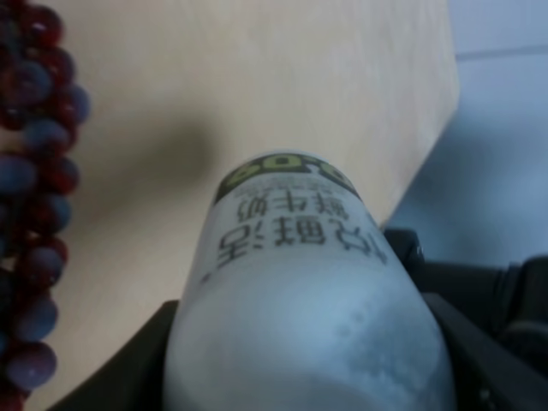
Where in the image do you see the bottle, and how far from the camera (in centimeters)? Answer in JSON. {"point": [300, 318], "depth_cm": 8.1}
